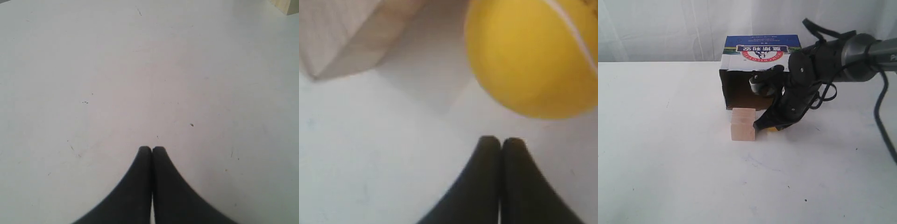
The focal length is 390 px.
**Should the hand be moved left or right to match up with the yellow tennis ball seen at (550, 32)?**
right

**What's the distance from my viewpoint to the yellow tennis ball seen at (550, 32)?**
4.2 inches

